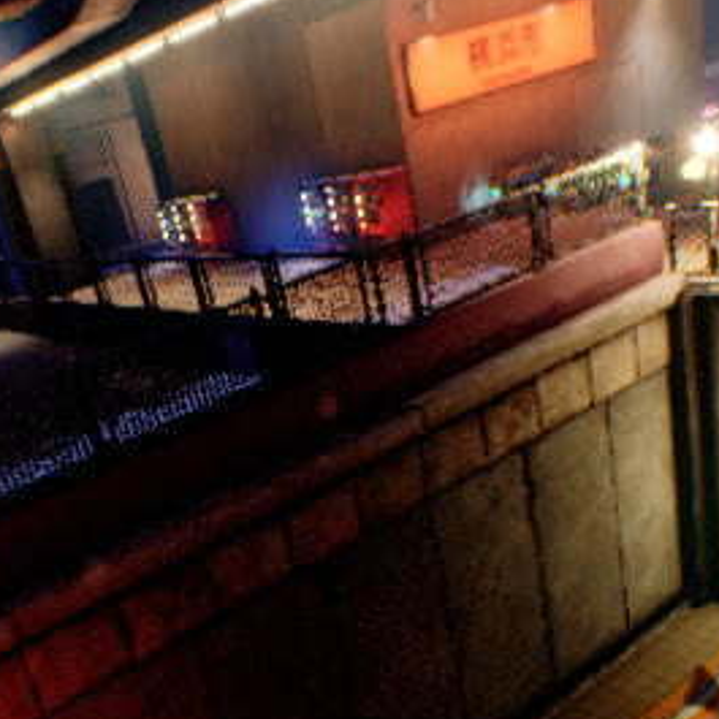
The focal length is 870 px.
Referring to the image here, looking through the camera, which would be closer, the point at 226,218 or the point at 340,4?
the point at 340,4

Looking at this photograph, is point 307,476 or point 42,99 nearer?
point 307,476

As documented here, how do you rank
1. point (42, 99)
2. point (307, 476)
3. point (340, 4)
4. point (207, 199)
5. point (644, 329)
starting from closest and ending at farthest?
1. point (307, 476)
2. point (644, 329)
3. point (340, 4)
4. point (42, 99)
5. point (207, 199)

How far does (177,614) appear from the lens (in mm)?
9999

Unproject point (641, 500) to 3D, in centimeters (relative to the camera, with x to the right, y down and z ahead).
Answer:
(481, 259, 1599)

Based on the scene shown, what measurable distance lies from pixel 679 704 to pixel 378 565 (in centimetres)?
616

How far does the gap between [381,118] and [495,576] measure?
13047 millimetres

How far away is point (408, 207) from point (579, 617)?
38.0 ft

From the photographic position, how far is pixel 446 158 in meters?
23.4

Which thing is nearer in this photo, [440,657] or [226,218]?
[440,657]

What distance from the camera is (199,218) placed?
29.7 m

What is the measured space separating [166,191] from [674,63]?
3140 cm

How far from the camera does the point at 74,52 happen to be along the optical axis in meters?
22.8

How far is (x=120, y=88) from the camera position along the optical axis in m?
43.1

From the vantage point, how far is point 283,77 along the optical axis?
82.2 ft

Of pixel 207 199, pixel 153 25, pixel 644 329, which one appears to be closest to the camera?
pixel 644 329

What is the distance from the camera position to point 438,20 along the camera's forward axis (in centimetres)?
2279

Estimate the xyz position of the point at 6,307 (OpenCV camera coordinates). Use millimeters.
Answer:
(-10668, -1509, 25180)

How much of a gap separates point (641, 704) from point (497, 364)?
21.2 ft

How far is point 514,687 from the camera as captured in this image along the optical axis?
46.9 ft

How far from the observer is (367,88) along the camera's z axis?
2280cm

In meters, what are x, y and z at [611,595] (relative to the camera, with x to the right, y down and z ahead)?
(4.33, 4.25, 15.75)

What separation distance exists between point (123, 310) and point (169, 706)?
10239 mm
